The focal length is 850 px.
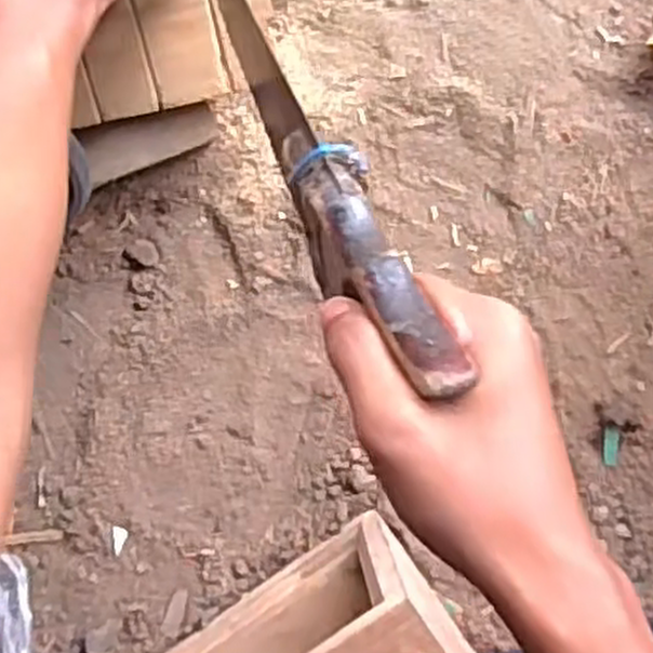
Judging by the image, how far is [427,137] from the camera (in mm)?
602

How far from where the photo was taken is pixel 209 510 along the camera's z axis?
64.0cm

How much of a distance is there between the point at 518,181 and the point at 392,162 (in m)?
0.089

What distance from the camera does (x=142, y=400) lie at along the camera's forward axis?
622 millimetres

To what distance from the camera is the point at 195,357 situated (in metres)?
0.628

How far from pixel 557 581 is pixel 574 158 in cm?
40.3

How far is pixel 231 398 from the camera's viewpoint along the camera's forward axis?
636 millimetres

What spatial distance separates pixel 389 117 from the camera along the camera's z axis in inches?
23.50

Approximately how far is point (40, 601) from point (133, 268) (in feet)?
0.808

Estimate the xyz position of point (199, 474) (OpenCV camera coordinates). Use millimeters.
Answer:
(-94, 102, 638)

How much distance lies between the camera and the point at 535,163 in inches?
23.72

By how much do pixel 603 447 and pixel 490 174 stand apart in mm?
209

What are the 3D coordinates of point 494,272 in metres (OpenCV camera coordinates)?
(0.118, -0.041, 0.615)

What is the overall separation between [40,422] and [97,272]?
0.378 ft

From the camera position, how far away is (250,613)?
629mm

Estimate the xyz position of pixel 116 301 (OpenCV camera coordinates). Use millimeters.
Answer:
(-153, -21, 613)

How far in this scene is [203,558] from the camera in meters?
0.643
